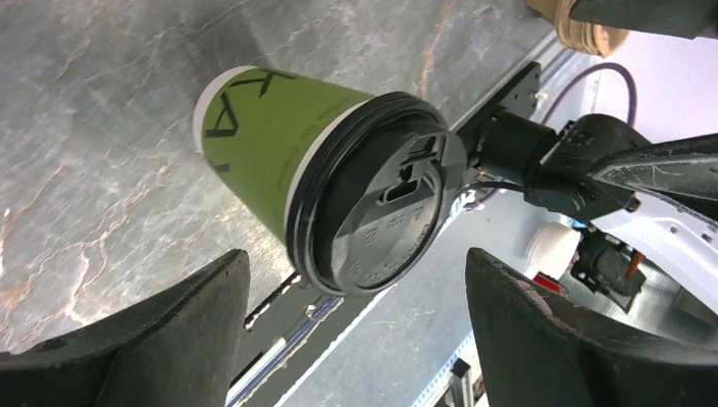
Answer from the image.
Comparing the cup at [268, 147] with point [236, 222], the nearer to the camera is the cup at [268, 147].
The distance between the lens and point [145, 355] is 76 mm.
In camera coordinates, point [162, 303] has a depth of 96 mm.
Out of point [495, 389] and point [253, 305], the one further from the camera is point [253, 305].
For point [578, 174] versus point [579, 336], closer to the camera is point [579, 336].
